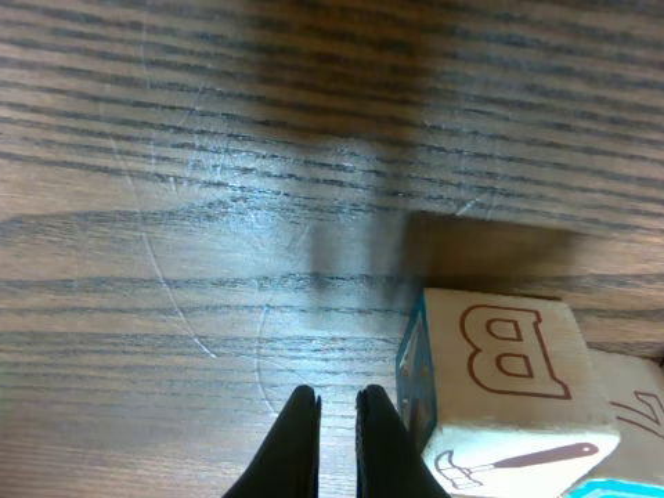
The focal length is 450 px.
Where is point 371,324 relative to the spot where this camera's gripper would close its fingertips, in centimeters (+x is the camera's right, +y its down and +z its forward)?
(1.0, -1.7, 0.6)

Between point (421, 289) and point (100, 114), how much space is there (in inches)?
2.60

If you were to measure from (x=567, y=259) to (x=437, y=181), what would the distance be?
0.104 feet

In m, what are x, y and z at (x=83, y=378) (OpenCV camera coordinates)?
(-0.069, 0.036, 0.125)

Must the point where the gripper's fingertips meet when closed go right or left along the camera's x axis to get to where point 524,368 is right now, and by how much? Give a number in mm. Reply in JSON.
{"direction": "right", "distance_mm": 35}

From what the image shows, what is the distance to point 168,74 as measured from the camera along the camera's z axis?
0.065m

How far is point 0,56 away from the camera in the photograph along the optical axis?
0.212 ft

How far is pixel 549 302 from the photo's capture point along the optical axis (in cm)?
9.1

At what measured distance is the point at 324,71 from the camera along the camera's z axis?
64mm

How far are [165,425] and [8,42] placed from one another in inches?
4.59

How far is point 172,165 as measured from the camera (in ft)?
0.248

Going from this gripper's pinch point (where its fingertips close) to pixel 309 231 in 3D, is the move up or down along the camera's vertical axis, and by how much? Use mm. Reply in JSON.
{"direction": "up", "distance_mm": 37}

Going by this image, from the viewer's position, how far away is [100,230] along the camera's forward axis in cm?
8.7

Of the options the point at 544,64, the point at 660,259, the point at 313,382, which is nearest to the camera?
the point at 544,64

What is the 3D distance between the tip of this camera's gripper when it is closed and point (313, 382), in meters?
0.024

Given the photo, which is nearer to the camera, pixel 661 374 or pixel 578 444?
pixel 578 444

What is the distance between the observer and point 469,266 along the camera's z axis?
0.088 metres

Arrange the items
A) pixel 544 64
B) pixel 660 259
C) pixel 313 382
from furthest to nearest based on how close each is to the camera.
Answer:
pixel 313 382 > pixel 660 259 > pixel 544 64

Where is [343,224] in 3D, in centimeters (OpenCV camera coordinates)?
(0.2, -0.4, 8.2)

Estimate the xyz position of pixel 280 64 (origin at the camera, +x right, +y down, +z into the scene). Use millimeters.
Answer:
(-7, -26, 63)

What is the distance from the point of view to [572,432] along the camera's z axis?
72mm

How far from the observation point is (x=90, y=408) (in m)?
0.137

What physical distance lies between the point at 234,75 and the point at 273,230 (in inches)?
1.15

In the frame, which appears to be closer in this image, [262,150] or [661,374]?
[262,150]

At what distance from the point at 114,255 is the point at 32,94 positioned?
34 millimetres
